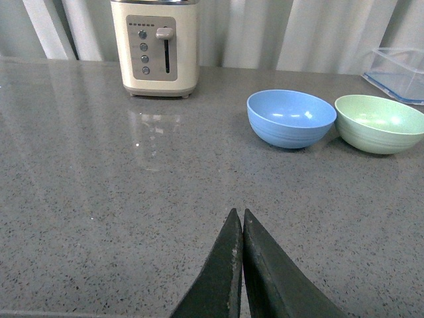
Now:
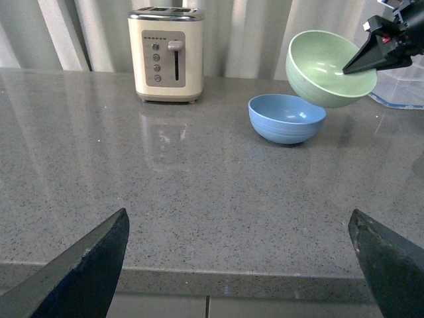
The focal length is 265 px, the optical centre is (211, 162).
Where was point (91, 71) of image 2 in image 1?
[77, 59]
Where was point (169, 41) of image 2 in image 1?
[157, 28]
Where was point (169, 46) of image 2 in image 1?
[157, 34]
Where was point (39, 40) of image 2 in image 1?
[19, 25]
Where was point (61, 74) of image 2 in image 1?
[44, 63]
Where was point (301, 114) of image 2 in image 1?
[306, 113]
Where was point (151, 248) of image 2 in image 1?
[125, 289]
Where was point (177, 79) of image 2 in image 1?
[167, 72]
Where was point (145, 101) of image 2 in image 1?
[133, 96]
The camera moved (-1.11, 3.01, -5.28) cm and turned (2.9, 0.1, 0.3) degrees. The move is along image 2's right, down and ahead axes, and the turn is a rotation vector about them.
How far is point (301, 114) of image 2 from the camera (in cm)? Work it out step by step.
In image 1: (306, 113)
Lens distortion: small
Without the rotation = (306, 113) rotated by (-2.9, -0.1, -0.3) degrees = (304, 126)
Parallax in y = 126 - 114 = 12 px
Pixels from centre = 126 - 162 = -36 px
Depth = (focal length × move down - pixels from centre × move ahead) / parallax = (265 × 3.01 - (-36) × (-5.28)) / 12 = (797.65 - 190.08) / 12 = 607.57 / 12 = 50.6 cm
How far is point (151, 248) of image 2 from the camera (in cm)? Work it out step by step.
In image 1: (125, 289)
Lens distortion: small
Without the rotation = (125, 289) rotated by (-2.9, -0.1, -0.3) degrees = (123, 306)
Parallax in y = 306 - 248 = 58 px
Pixels from centre = 306 - 162 = 144 px
Depth = (focal length × move down - pixels from centre × move ahead) / parallax = (265 × 3.01 - 144 × (-5.28)) / 58 = (797.65 - (-760.32)) / 58 = 1557.97 / 58 = 26.9 cm
